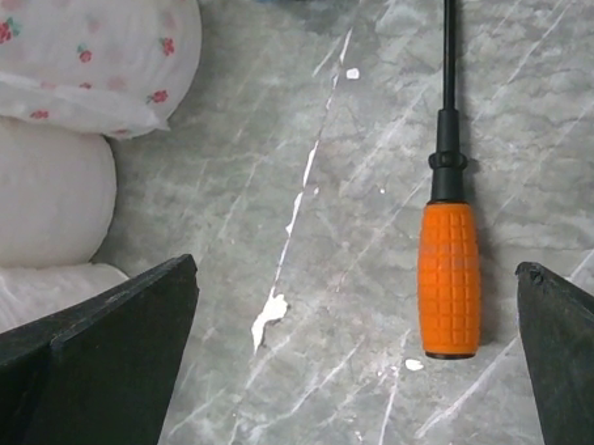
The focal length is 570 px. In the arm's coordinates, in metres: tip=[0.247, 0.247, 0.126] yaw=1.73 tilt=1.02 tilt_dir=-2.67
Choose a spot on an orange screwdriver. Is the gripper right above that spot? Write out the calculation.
Orange screwdriver: at (450, 268)
Going straight down, the gripper lands at: (463, 262)
Gap right in the picture ~ -0.005 m
Gap up in the picture ~ -0.003 m
Picture right, in the arm's axes = (cos(yaw), sin(yaw)) = (cos(1.73), sin(1.73)) = (-0.159, 0.987)
Picture up, in the arm's axes = (-sin(yaw), cos(yaw)) = (-0.987, -0.159)
Move = gap right * picture right + gap up * picture up = -0.005 * (-0.159, 0.987) + (-0.003) * (-0.987, -0.159) = (0.004, -0.004) m
Target = tip + move = (0.247, 0.247) + (0.004, -0.004) = (0.251, 0.243) m
Distance to move = sqrt(0.004**2 + (-0.004)**2) = 0.006 m
Lined up (within 0.02 m)? 0.006 < 0.02, so yes
